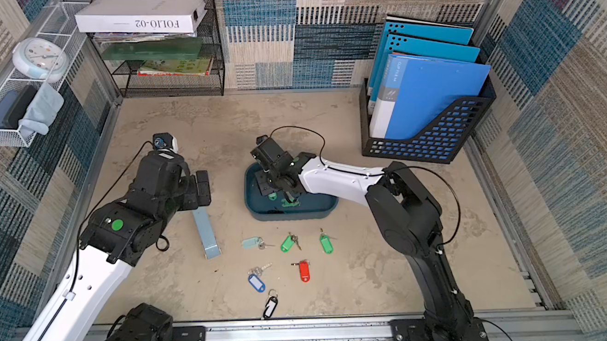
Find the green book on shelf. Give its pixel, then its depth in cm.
(181, 48), 103.4 cm
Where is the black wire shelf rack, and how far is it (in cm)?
(141, 64), 103.3 cm
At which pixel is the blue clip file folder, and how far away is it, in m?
(417, 90), 0.891 m
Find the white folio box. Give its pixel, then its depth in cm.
(154, 12), 83.2 cm
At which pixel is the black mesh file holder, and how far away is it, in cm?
(439, 142), 97.4 cm
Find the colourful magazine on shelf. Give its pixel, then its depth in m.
(179, 66), 1.022 m
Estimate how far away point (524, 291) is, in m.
0.829
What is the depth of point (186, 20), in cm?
79.5
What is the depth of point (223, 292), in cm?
82.1
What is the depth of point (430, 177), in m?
1.016
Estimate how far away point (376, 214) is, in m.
0.559
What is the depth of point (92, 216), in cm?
49.1
